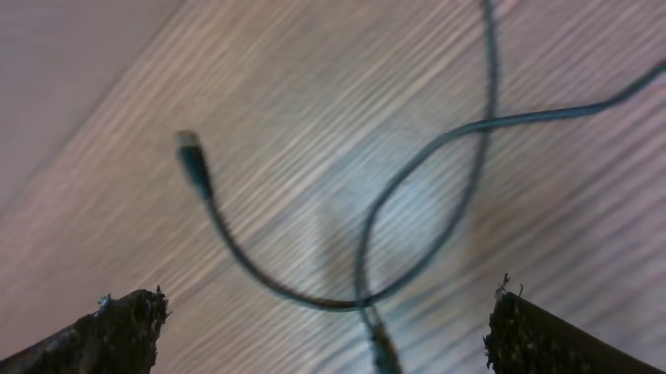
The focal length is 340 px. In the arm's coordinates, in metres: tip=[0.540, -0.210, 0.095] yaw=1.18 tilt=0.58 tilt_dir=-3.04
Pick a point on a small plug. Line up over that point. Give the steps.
Small plug: at (190, 151)
Going straight down, the gripper lands at: (381, 261)
Gap right in the picture: about -0.130 m
Gap up in the picture: about 0.068 m
Picture right, in the arm's axes = (cos(yaw), sin(yaw)) = (cos(1.18), sin(1.18)) = (0.381, 0.925)
Picture up, in the arm's axes = (-sin(yaw), cos(yaw)) = (-0.925, 0.381)
Move = gap right * picture right + gap up * picture up = -0.130 * (0.381, 0.925) + 0.068 * (-0.925, 0.381) = (-0.112, -0.094) m
Goal = tip + move = (0.540, -0.210) + (-0.112, -0.094) = (0.428, -0.304) m
Length of the move = sqrt((-0.112)^2 + (-0.094)^2) = 0.146 m
Lined up already (within 0.02 m)? 0.146 >= 0.02, so no
